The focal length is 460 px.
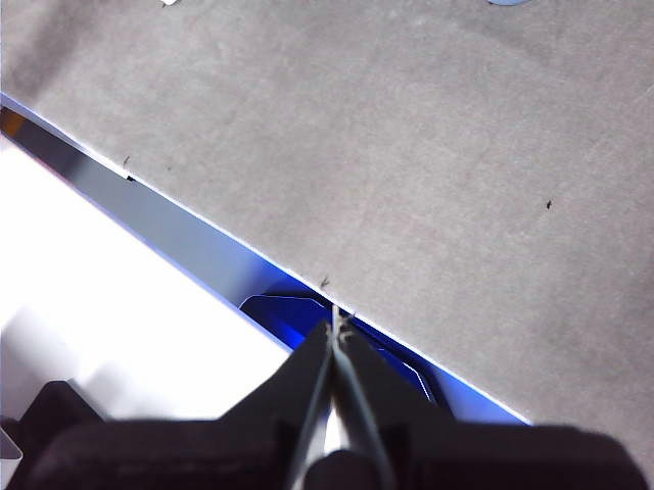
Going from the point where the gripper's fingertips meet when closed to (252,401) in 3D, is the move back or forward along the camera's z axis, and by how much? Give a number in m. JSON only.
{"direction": "back", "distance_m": 0.049}

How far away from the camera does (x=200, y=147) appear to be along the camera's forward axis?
0.397 m

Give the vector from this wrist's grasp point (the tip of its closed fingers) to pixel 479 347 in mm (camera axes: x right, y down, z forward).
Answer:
(95, 42, 168)

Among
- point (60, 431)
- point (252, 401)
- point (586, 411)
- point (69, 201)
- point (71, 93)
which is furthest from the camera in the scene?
point (69, 201)

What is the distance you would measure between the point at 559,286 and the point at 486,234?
2.18 inches

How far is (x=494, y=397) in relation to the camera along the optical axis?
29.3cm

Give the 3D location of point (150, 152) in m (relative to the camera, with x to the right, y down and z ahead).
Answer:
(-0.163, -0.080, 0.409)

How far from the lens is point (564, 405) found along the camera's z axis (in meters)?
0.281

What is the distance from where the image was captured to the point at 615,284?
0.939 ft

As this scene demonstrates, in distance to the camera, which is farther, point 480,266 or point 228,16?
point 228,16

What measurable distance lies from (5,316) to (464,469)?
0.503m

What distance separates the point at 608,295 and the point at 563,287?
0.025 metres

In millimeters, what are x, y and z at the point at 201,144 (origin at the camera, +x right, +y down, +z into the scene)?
(-115, -85, 397)

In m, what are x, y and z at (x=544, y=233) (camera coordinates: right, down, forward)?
(0.138, -0.007, 0.304)

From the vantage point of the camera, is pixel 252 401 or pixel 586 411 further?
pixel 586 411

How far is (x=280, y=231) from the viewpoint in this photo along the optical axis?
14.16 inches

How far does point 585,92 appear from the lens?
0.315 m

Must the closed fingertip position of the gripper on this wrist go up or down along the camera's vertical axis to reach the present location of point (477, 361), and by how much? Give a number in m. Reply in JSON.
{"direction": "down", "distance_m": 0.051}

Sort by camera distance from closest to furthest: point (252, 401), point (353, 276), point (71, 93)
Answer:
point (252, 401), point (353, 276), point (71, 93)

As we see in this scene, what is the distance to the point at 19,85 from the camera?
1.544ft

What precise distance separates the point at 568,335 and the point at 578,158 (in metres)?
0.116

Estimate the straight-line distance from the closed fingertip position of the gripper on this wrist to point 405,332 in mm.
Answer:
193

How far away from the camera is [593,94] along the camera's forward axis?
31.3cm

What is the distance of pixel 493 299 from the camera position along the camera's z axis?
30.5 cm

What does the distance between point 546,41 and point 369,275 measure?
0.685 ft

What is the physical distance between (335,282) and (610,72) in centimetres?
23.6

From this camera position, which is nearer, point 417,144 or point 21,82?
point 417,144
